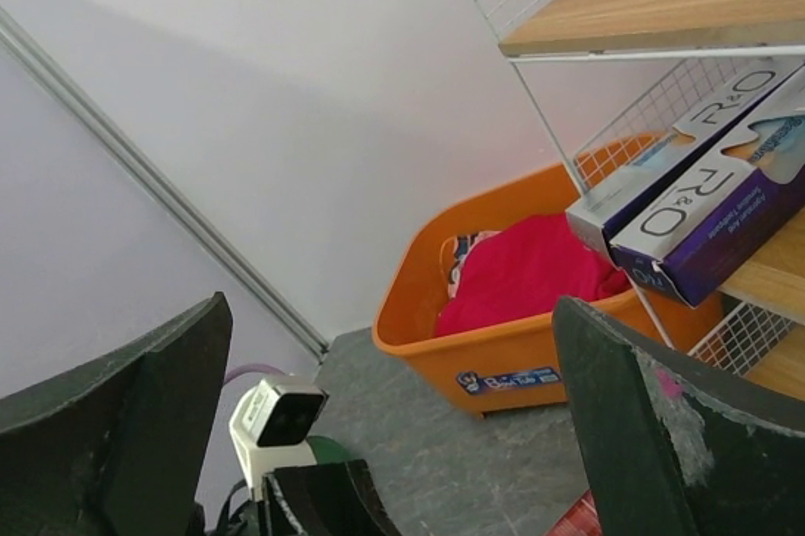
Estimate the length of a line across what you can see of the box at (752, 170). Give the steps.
Physical span ~ 6.4 cm
Edge pixels: (722, 137), (793, 214)
Span in pixels = sqrt((793 - 722)**2 + (214 - 137)**2) = 105 px
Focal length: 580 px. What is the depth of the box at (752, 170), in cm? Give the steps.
Depth = focal length * physical span / span in pixels = 580 * 6.4 / 105 = 35.4 cm
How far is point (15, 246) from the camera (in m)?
0.81
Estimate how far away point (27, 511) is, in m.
0.07
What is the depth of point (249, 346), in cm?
106.3
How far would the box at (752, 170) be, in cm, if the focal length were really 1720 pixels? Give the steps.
Depth = focal length * physical span / span in pixels = 1720 * 6.4 / 105 = 104.8 cm
